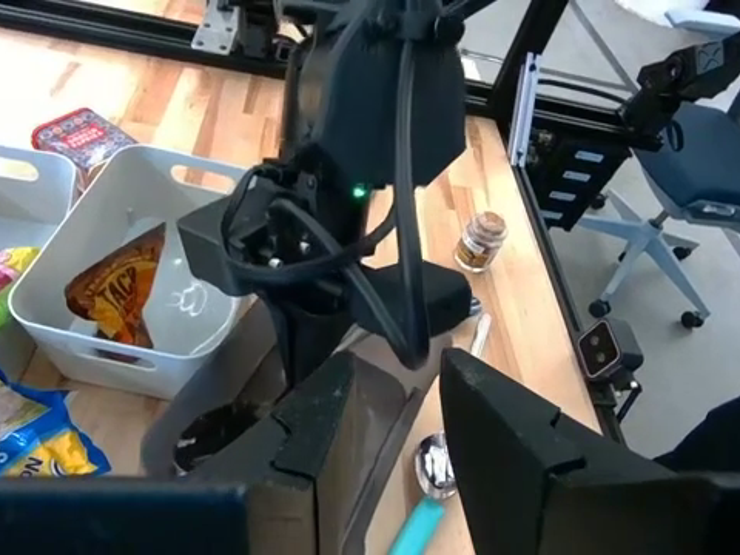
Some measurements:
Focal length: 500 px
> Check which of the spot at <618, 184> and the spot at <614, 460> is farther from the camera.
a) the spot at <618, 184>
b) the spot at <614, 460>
a) the spot at <618, 184>
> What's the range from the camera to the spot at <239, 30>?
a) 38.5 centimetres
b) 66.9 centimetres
b) 66.9 centimetres
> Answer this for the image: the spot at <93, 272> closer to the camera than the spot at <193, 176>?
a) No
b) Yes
b) Yes
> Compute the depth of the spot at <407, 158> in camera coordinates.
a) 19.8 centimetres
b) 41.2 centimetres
a) 19.8 centimetres
